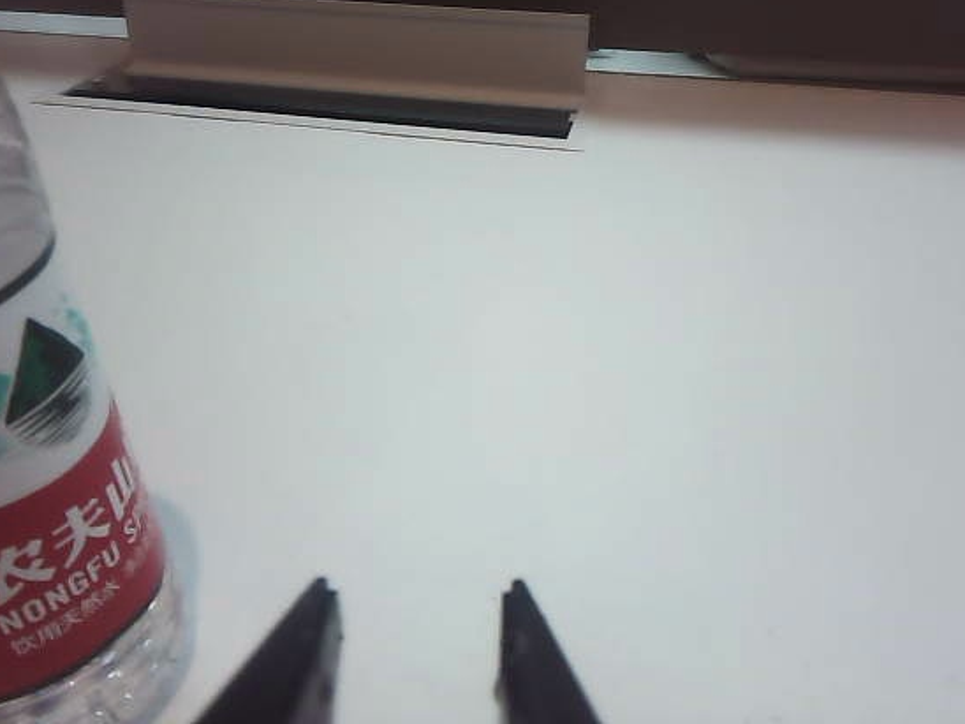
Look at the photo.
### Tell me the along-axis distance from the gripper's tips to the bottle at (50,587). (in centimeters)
about 4.7 cm

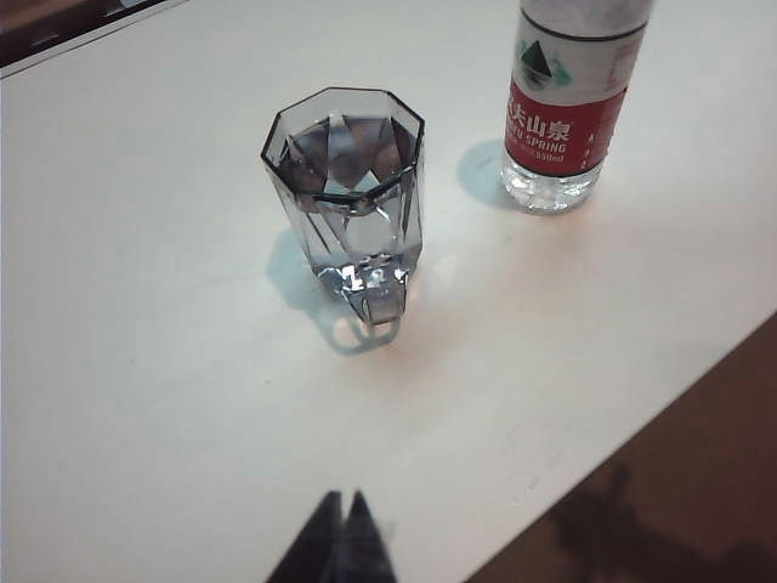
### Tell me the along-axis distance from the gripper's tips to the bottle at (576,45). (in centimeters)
about 22.6 cm

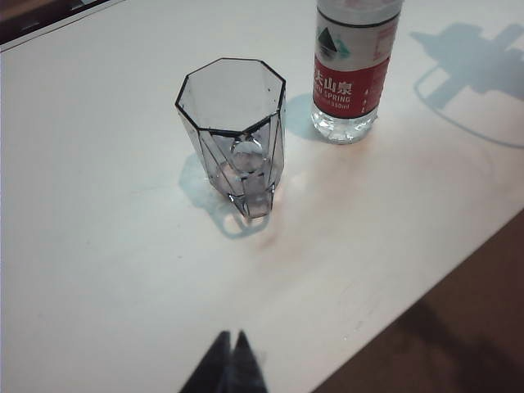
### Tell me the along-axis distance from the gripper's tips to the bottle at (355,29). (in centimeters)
about 22.6 cm

